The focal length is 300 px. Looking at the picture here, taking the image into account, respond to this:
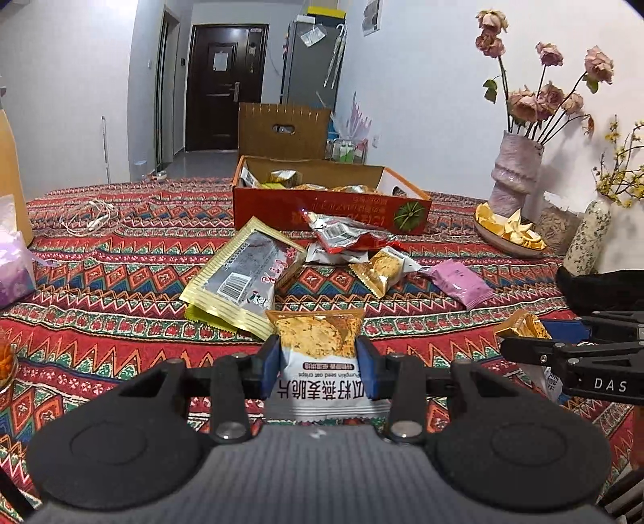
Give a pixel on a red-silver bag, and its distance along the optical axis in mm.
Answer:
[342,234], 373 mm

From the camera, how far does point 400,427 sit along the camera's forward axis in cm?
6.0

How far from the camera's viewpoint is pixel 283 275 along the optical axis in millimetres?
323

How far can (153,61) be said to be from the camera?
223.2cm

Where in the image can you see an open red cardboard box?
(330, 210)

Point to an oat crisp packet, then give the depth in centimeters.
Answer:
[318, 343], 13.5 centimeters

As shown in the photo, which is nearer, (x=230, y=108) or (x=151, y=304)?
(x=151, y=304)

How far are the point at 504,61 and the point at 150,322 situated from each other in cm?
117.9

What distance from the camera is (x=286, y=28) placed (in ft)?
11.236

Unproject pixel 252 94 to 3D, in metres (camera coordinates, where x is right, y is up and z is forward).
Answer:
(-1.030, 2.640, 3.953)

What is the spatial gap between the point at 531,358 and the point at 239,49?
4.884 m

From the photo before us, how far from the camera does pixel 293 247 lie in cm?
37.8

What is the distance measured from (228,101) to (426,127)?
3.739 metres

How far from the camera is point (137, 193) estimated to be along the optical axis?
0.544 meters

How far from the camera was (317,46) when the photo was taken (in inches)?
92.92

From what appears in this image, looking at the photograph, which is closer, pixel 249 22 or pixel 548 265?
pixel 548 265

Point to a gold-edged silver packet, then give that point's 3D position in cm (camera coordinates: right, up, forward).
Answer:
[242, 274], at (-7.7, -0.6, 29.3)

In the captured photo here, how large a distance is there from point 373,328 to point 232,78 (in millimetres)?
4705

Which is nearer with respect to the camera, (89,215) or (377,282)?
(377,282)

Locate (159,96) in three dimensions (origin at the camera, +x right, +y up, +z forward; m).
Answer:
(-1.897, 2.045, 2.769)

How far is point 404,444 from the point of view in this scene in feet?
0.180
